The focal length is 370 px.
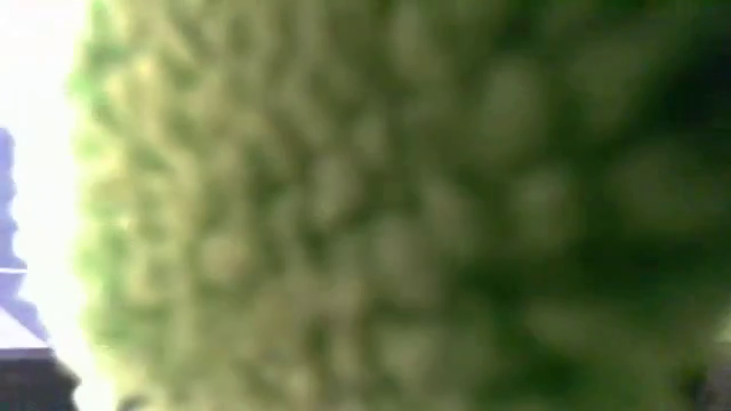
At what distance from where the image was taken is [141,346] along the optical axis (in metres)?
0.010

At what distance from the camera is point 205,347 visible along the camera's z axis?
0.010 m

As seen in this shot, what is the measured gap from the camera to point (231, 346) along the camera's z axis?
0.010m
